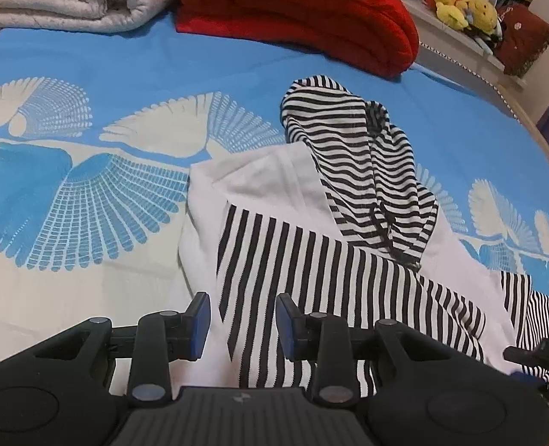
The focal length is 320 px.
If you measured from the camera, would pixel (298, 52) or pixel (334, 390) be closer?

pixel (334, 390)

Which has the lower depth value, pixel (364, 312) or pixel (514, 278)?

pixel (364, 312)

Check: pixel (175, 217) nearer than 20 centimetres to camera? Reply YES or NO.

NO

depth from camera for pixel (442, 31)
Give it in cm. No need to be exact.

98

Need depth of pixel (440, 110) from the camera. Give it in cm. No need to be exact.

70

